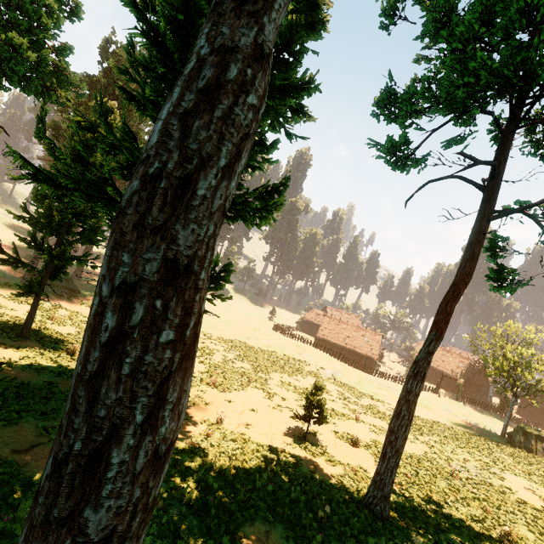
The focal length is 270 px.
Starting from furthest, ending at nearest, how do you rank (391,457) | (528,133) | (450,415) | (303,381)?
1. (450,415)
2. (303,381)
3. (528,133)
4. (391,457)

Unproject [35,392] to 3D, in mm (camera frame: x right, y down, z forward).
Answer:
(-10485, 5327, 12047)

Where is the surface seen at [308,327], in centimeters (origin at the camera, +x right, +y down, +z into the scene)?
(906, 1396, 6819)

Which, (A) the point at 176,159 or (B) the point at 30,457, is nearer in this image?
(A) the point at 176,159

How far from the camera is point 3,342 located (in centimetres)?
1573

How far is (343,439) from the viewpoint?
18266mm

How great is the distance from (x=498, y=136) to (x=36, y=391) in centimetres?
2437

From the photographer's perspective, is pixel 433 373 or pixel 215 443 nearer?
pixel 215 443

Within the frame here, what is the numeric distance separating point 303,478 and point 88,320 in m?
12.8

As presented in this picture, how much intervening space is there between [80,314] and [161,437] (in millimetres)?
31913

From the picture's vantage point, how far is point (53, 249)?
17.7 meters

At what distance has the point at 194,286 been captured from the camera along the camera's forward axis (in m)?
2.65

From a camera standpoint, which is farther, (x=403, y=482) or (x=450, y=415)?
(x=450, y=415)

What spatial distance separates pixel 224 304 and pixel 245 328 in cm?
2417

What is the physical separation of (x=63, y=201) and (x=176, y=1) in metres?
13.2

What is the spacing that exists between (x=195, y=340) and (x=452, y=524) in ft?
51.2

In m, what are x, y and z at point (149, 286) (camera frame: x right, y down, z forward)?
(-1.07, 0.12, 2.38)

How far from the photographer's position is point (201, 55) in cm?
270

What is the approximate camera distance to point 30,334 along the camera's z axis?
18.6m

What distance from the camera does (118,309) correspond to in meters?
2.32

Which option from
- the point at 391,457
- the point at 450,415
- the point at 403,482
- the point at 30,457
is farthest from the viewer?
the point at 450,415

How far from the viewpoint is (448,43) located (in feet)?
25.7

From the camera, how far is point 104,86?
29.3m
